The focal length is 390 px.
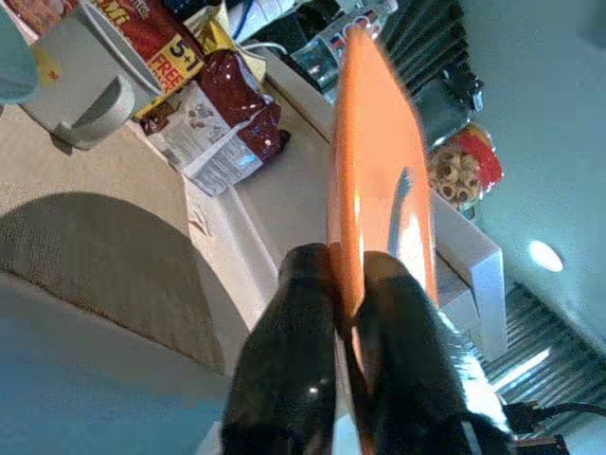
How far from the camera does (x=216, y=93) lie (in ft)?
1.659

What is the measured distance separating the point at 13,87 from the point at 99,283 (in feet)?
0.396

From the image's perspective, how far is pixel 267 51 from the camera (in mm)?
720

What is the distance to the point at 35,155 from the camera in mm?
242

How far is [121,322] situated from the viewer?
0.691ft

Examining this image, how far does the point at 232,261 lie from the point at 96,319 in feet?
0.927

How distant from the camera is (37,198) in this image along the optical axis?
0.216 m

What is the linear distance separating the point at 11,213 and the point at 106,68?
133 millimetres

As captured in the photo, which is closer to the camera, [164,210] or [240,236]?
[164,210]

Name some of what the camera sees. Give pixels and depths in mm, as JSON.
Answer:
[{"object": "grey mug", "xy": [80, 90], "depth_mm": 271}]

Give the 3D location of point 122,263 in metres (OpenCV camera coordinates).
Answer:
(-0.123, 0.023, 0.256)

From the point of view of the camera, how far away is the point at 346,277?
0.075m

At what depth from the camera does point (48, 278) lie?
18.3cm

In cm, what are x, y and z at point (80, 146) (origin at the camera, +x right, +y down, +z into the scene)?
(-17.6, -6.3, 29.6)

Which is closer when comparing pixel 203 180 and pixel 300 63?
pixel 203 180

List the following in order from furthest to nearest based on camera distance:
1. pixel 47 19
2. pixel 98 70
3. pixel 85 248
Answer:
pixel 47 19
pixel 98 70
pixel 85 248

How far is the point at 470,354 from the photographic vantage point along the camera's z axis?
0.215 ft

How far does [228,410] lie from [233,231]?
0.497m
